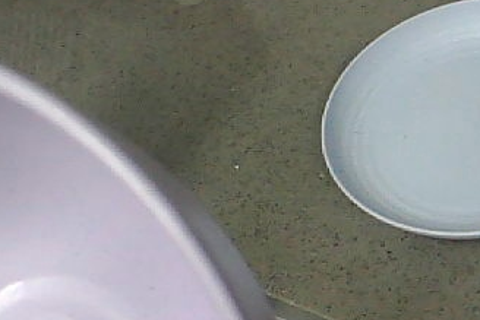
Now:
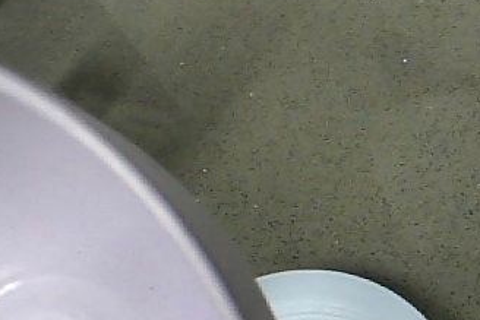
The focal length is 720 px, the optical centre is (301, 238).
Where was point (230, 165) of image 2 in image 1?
out of view
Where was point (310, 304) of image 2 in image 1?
[479, 28]
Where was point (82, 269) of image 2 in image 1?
moved
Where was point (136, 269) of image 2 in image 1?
moved
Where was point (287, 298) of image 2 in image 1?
[458, 25]
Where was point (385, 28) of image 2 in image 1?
out of view
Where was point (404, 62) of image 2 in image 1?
out of view
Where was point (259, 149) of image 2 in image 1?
out of view
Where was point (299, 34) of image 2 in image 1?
out of view
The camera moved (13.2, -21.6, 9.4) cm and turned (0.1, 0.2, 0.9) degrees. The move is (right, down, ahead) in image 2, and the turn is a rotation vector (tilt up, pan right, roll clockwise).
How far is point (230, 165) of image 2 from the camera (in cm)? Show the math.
Same point in image 1: out of view, so can't triangulate
Depth ≈ 61.0 cm
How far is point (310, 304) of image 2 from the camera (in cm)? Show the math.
Same point in image 1: (479, 28)
Lens distortion: small
Corrected for the turn = (479, 28) rotated by (-0.1, -0.2, -0.9) degrees = (473, 27)
Shift in y = 27 − 304 = -277 px
Pixels from centre = 27 − 238 = -211 px
Depth = (focal length × move down − pixels from centre × move ahead) / shift = (720 × (-21.6) − (-211) × 9.4) / (-277) = (-15552 − (-1983.4)) / (-277) = -13568.6 / (-277) = 49.0 cm
